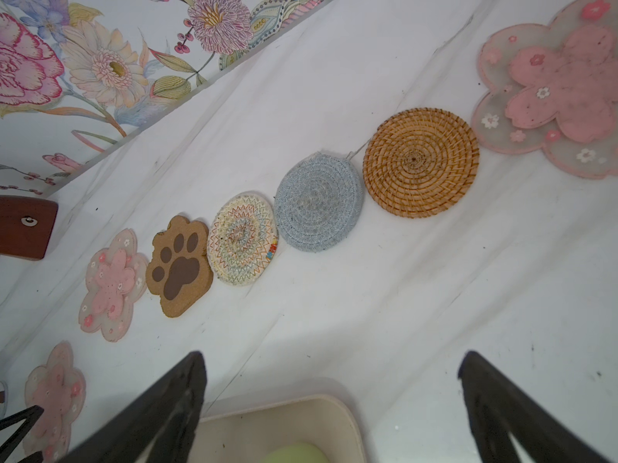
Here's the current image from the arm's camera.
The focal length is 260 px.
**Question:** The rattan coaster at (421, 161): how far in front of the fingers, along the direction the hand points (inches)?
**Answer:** ~7 inches.

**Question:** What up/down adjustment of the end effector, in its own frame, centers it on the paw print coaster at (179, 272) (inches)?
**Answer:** Down by 5 inches.

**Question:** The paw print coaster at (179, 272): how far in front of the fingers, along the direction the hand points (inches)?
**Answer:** ~9 inches.

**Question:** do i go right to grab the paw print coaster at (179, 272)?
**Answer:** No.

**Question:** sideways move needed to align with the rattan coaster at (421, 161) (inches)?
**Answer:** Right by 4 inches.

